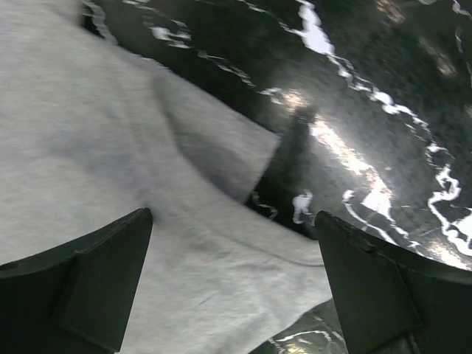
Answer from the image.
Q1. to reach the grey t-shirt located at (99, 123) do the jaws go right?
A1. No.

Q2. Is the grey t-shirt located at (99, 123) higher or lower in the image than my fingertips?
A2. Higher.

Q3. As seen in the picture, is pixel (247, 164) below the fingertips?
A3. No.

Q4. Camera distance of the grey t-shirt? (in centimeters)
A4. 15.8

